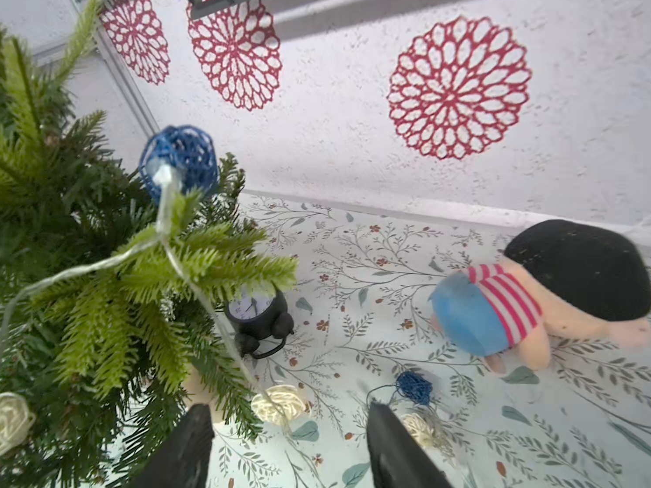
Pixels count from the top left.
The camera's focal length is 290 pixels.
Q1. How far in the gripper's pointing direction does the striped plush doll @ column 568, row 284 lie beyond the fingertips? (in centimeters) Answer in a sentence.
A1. Measured along the approach axis, the fingertips are short of the striped plush doll @ column 568, row 284 by 16.3 cm.

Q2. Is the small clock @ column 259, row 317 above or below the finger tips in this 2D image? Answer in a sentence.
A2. In the 2D image, the small clock @ column 259, row 317 is above the finger tips.

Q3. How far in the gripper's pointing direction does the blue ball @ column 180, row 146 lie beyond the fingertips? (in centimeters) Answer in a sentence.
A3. Measured along the approach axis, the fingertips are short of the blue ball @ column 180, row 146 by 4.7 cm.

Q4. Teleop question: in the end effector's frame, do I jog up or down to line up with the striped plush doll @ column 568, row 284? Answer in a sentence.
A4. To aim directly at the striped plush doll @ column 568, row 284, the end effector must shift, in its own frame, down.

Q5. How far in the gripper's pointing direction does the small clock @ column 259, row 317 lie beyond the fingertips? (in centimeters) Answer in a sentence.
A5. Measured along the approach axis, the fingertips are short of the small clock @ column 259, row 317 by 26.2 cm.

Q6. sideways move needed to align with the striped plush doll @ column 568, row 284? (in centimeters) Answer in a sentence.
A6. Laterally, the striped plush doll @ column 568, row 284 lies away from the gripper tips by 24.9 cm to the right.

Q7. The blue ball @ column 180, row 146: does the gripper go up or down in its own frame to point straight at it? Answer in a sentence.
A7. In the tool frame, pointing straight at the blue ball @ column 180, row 146 requires the gripper to move up.

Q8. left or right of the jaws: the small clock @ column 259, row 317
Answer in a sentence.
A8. For alignment with the small clock @ column 259, row 317, the direction of travel is left.

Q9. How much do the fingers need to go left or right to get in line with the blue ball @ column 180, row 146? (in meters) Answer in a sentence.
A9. Relative to the jaws, the side-to-side position of the blue ball @ column 180, row 146 is 0.040 m to the left.

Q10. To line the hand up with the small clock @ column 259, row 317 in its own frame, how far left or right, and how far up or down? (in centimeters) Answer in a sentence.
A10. Aligning the claw with the small clock @ column 259, row 317 in the end effector's frame takes 4.4 cm to the left and 16.4 cm down.

